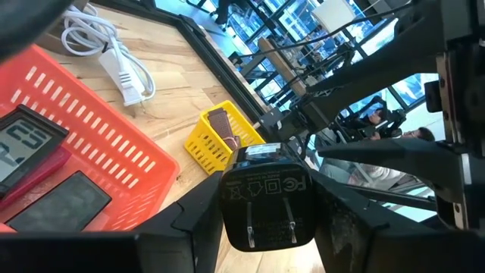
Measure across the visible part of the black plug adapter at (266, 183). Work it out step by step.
Actual size ≈ 4.3 cm
Endpoints: (262, 144), (273, 249)
Size in the image = √((273 − 262)² + (249 − 144)²) = 106 px
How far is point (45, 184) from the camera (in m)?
0.178
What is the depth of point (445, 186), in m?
0.137
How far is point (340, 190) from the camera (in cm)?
8.3
